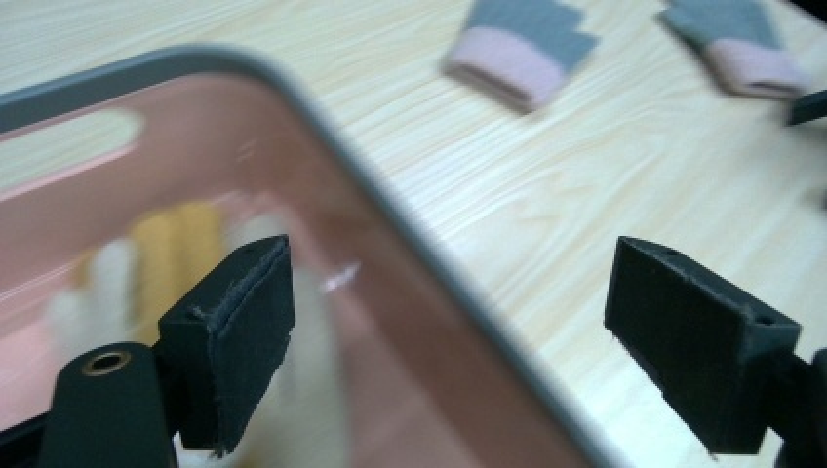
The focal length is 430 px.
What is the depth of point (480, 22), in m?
0.340
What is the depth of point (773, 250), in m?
0.282
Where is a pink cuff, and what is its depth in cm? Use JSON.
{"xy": [494, 57], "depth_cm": 30.8}
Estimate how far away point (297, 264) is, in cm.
21.9
